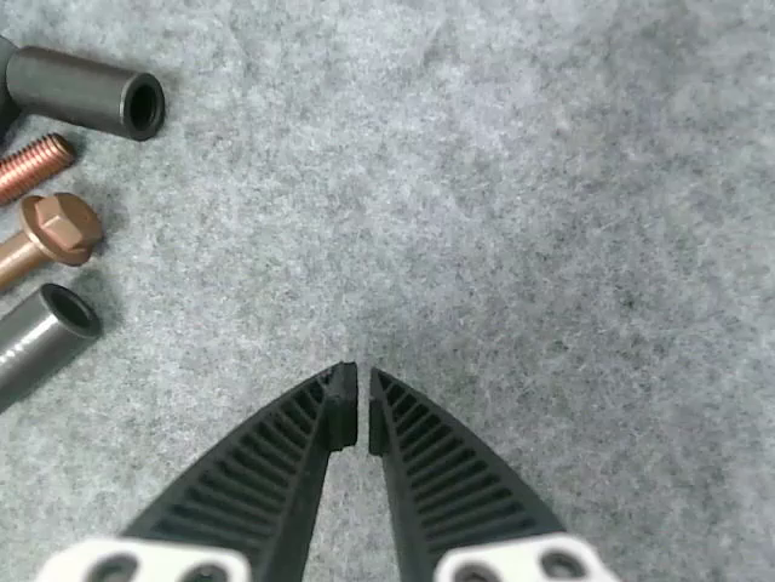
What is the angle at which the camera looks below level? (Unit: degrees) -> 82 degrees
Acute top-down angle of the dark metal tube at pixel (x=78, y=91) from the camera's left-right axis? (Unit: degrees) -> 15 degrees
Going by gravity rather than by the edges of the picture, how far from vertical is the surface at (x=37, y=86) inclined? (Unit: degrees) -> 67 degrees
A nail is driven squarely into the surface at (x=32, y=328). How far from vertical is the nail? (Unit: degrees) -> 2 degrees
